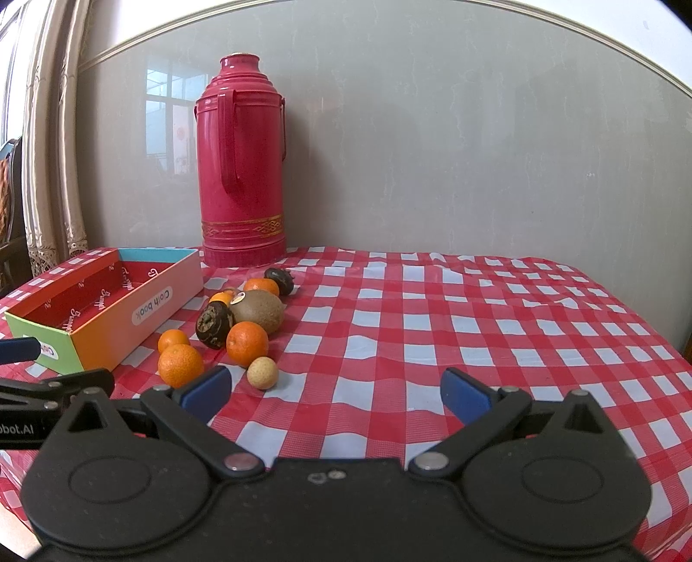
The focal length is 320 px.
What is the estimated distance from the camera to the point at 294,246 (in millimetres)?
640

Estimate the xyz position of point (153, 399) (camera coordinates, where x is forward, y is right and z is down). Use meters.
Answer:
(0.076, -0.051, 0.030)

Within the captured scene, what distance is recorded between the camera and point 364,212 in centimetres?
59.8

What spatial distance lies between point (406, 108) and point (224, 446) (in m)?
0.60

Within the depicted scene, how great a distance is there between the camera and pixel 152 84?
540 mm

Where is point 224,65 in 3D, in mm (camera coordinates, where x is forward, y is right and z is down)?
(417, -188, -383)

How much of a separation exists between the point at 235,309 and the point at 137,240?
58.7 cm

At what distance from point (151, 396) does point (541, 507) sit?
9.7cm

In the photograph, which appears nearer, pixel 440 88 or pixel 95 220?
pixel 440 88

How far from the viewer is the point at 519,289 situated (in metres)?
0.43

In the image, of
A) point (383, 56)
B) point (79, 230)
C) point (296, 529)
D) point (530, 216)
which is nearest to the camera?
point (296, 529)

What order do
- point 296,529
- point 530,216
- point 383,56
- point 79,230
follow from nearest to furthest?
point 296,529, point 383,56, point 530,216, point 79,230

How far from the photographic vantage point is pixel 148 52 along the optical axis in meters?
0.51

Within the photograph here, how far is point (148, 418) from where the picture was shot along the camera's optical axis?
0.07 m

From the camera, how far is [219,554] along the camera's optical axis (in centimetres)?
3.3

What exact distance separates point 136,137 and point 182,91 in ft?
0.55

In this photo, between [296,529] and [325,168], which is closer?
[296,529]

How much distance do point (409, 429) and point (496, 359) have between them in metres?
0.13

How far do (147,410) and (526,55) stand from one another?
0.74 metres

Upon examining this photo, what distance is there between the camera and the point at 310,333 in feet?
1.08

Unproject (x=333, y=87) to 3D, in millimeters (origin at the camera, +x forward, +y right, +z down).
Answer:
(514, -6, -384)

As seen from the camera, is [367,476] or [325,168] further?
[325,168]

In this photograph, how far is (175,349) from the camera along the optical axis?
0.772 ft
